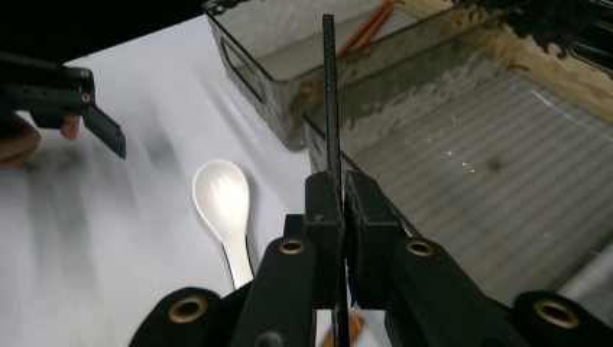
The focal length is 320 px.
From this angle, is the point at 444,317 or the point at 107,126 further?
the point at 107,126

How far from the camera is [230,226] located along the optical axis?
0.750ft

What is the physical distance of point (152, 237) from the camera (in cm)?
24.2

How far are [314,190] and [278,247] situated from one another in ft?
0.08

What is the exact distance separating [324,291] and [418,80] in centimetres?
21.8

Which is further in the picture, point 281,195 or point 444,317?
point 281,195

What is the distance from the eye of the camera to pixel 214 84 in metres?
0.35

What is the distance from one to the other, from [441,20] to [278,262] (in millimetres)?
272

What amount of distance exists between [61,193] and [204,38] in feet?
0.82

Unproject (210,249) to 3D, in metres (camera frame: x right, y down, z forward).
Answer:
(-0.071, 0.056, 0.231)

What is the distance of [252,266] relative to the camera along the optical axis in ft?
0.69

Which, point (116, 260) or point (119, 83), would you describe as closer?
point (116, 260)

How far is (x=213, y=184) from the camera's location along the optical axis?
251 millimetres

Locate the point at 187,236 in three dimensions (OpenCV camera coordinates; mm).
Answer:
(-91, 48, 240)

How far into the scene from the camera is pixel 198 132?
307 mm

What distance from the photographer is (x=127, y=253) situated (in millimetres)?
236

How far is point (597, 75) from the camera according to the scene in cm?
26.8
